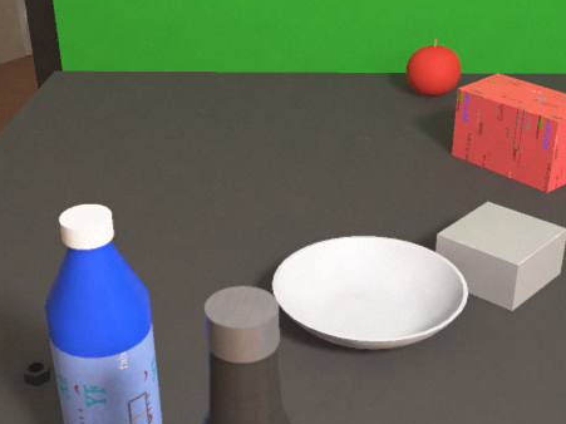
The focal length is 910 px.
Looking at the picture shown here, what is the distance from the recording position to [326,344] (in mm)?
729

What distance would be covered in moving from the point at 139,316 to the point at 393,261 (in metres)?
0.323

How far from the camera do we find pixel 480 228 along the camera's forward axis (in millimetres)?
796

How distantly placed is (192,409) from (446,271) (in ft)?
0.807

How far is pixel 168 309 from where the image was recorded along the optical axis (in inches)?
30.39

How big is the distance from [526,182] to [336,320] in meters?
0.315

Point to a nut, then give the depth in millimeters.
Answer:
(37, 373), 679 millimeters

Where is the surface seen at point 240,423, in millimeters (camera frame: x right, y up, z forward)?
(-18, -88, 379)

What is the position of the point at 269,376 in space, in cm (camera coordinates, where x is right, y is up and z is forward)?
(-0.6, -6.8, 37.4)

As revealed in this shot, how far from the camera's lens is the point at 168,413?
65.5 centimetres

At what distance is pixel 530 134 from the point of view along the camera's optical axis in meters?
0.940

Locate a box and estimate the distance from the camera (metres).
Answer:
(503, 254), 0.760 metres

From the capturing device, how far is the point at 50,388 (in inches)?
26.74

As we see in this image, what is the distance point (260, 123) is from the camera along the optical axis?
1118 millimetres

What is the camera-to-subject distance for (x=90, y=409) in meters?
0.545
